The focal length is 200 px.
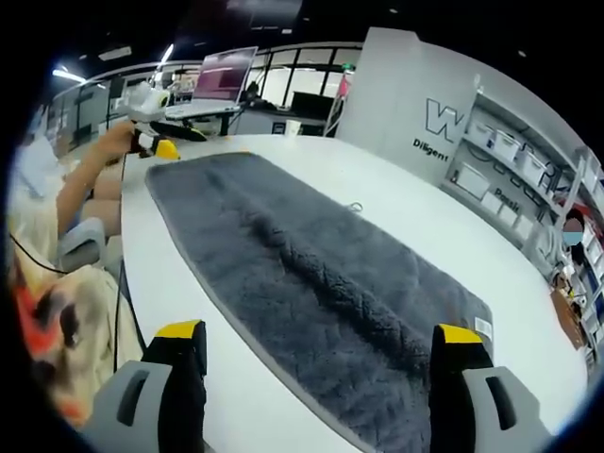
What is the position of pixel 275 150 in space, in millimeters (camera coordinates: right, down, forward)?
(-127, -288, 630)

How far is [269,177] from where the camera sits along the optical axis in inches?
16.33

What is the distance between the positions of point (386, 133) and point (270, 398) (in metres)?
2.947

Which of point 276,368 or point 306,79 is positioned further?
point 306,79

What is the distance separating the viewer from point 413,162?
7.720 feet

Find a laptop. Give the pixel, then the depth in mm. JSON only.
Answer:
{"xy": [223, 81], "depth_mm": 527}

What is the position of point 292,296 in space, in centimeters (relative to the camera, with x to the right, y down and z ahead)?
(-2.1, 6.3, 19.7)

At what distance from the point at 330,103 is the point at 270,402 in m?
3.686

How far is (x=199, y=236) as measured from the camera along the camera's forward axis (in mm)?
229

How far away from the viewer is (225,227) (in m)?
0.255

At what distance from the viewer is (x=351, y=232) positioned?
12.57 inches

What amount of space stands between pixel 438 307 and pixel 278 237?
0.797 ft

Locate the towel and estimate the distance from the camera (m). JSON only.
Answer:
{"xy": [311, 273], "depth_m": 0.223}

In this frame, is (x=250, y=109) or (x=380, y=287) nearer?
(x=380, y=287)

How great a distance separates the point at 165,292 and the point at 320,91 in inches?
170.65

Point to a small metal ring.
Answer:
(355, 207)

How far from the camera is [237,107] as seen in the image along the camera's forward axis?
0.551m

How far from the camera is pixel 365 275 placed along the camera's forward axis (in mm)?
247

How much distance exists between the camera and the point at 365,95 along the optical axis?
2255 mm

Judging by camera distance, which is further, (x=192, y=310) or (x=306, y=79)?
(x=306, y=79)
